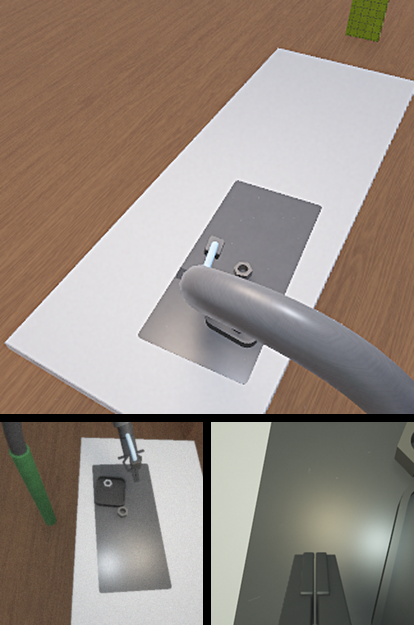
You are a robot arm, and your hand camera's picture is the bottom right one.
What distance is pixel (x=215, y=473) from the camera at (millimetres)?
224 mm

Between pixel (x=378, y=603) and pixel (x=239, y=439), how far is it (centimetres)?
20.4 cm

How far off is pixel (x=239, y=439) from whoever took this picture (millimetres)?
223 mm

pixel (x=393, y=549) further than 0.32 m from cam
No

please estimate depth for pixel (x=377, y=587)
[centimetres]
16.2 cm

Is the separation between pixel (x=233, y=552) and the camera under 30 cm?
Yes

